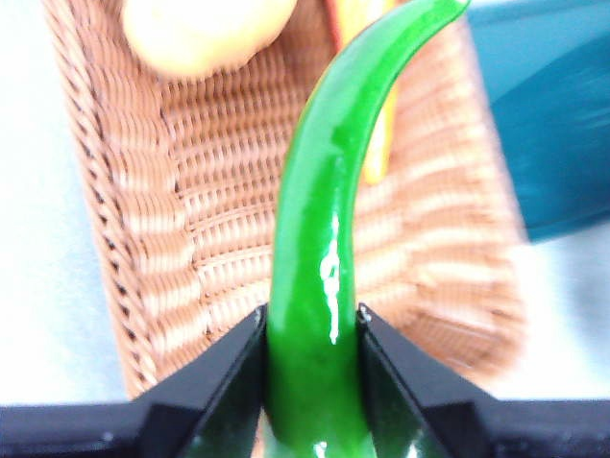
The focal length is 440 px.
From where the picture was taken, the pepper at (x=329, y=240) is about 4.2 inches away.
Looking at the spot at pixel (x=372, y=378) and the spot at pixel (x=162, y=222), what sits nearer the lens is the spot at pixel (x=372, y=378).
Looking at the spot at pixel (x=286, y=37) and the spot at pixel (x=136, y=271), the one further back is the spot at pixel (x=286, y=37).
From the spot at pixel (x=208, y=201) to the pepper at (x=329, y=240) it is 6.7 inches.
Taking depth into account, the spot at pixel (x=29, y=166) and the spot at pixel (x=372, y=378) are 10.1 inches apart.
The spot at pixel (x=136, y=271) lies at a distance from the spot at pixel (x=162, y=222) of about 1.5 inches.
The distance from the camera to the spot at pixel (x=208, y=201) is 10.4 inches.
